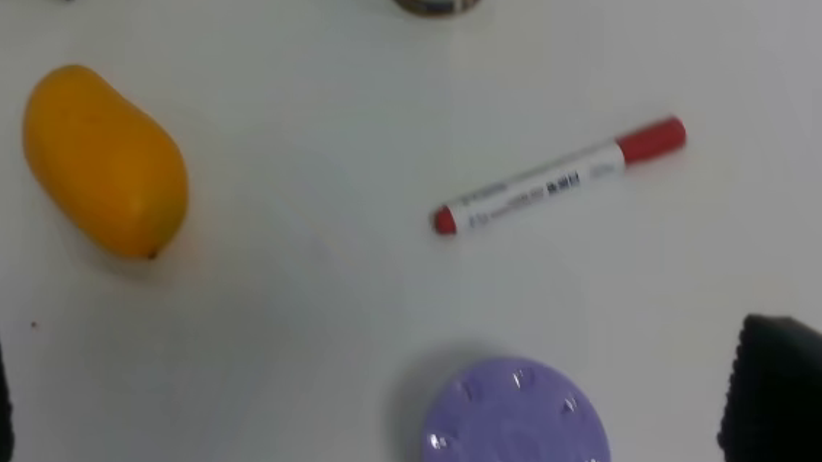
Query: For alignment with the mango at [114, 172], would you move the gripper left or right?
Result: Left
Query: Report the distance the mango at [114, 172] lies ahead of the fingertips along the gripper's heading. [centimetres]
Result: 28 centimeters
